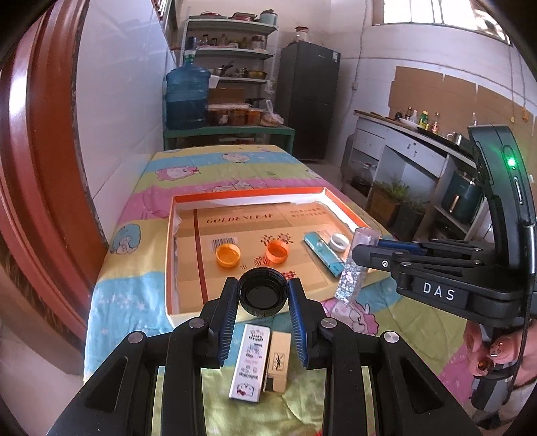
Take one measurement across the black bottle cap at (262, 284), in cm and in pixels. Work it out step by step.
Physical span ~ 3.0 cm
Edge pixels: (261, 267), (265, 317)
Apparent span = sqrt((265 - 261)**2 + (317 - 267)**2) = 50 px
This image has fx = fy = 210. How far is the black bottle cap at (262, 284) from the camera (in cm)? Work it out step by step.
Distance = focal length * physical span / apparent span = 210 * 3.0 / 50 = 12.6 cm
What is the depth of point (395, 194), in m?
1.266
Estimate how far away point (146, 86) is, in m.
0.482
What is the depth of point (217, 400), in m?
0.127
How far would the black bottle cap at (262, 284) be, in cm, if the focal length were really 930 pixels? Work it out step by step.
Distance = focal length * physical span / apparent span = 930 * 3.0 / 50 = 55.8 cm
